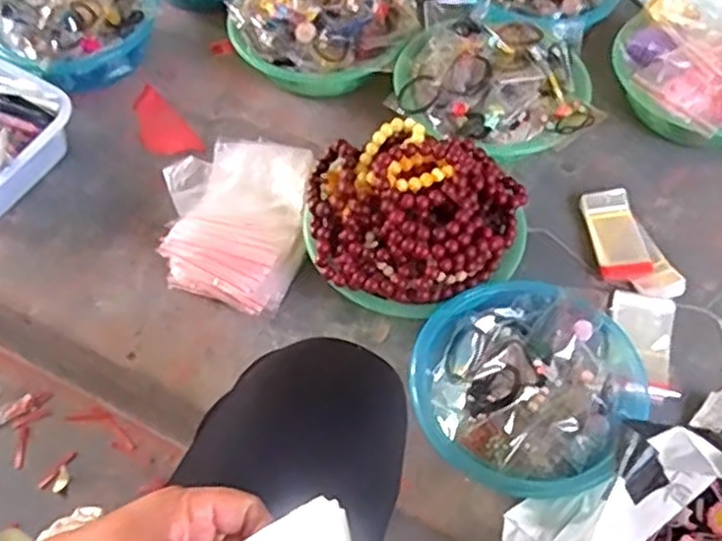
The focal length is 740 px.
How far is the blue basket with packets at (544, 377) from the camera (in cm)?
73.9
